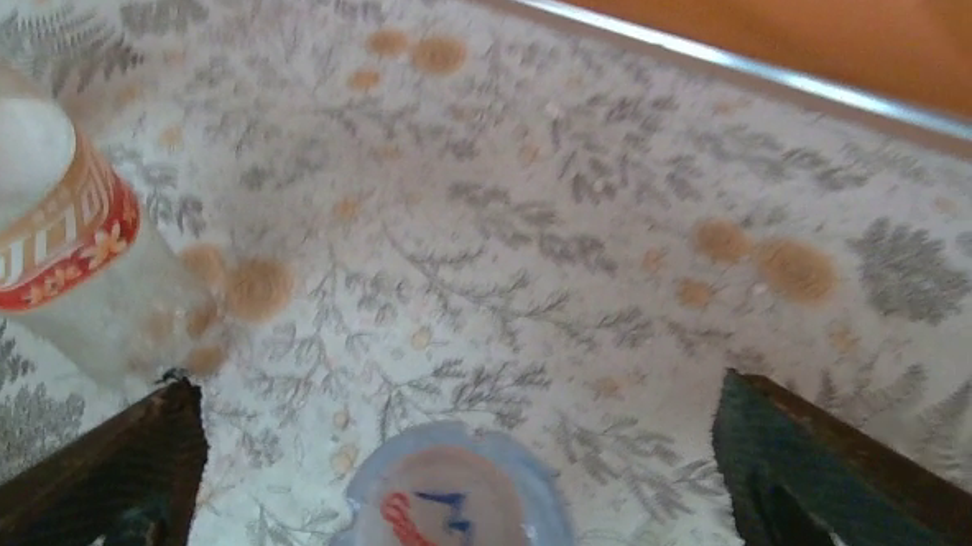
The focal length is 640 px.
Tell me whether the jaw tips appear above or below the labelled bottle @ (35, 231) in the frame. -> The jaw tips appear below the labelled bottle @ (35, 231) in the frame.
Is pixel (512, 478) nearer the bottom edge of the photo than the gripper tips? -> Yes.
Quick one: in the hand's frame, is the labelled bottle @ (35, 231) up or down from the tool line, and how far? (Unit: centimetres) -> The gripper should go 2.7 cm down.
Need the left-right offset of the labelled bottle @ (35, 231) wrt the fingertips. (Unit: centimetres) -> Roughly 13.1 cm left.
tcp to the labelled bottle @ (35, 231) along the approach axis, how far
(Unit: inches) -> The labelled bottle @ (35, 231) is 4.0 in ahead.
